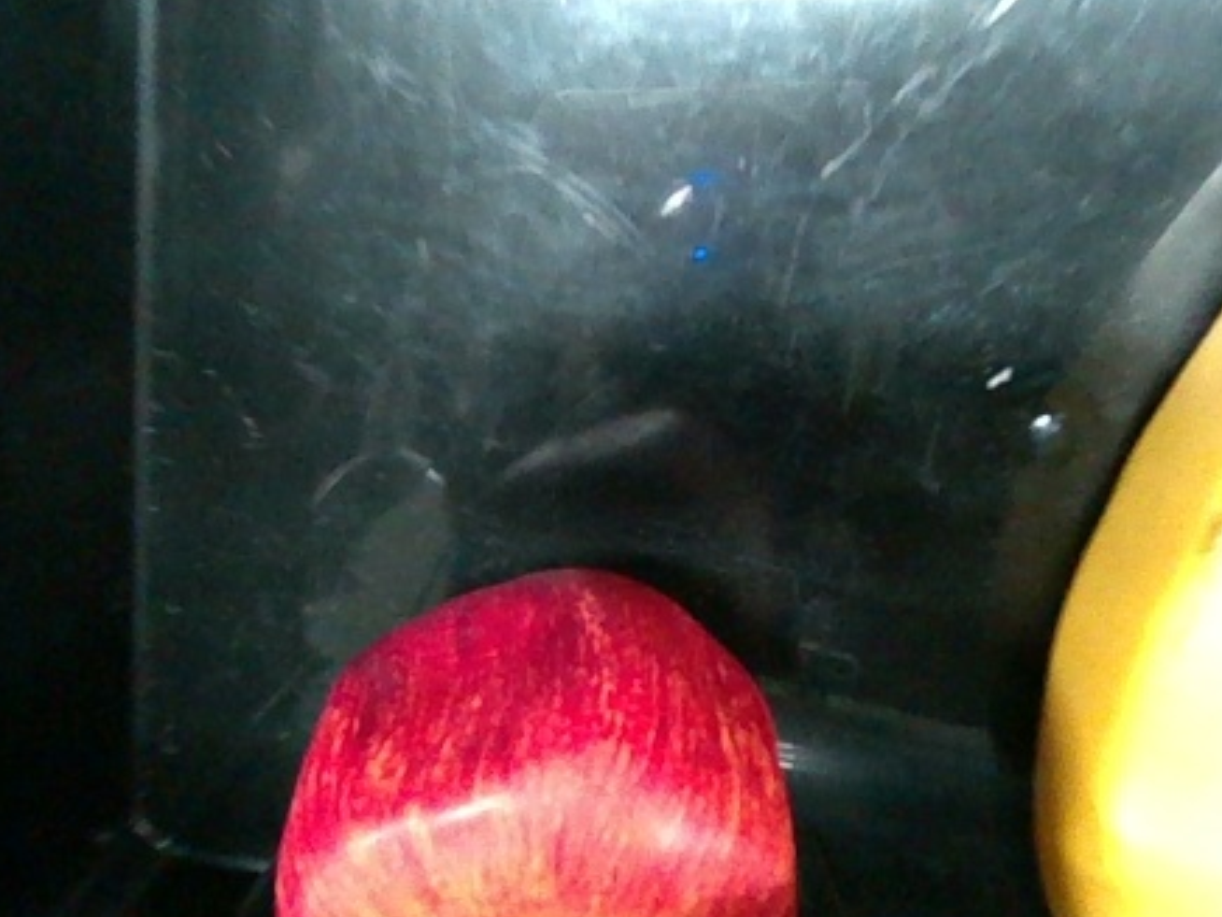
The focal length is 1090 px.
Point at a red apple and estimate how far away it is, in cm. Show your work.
Pixel: (542, 853)
Edges: (278, 851), (794, 851)
Span in the image = 794 - 278 = 516 px
True span ≈ 6.0 cm
Depth = focal length · true span / span in the image = 1090 · 6.0 / 516 = 12.7 cm
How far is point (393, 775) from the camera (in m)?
0.123
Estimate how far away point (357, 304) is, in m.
0.171
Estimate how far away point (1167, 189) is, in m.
0.155
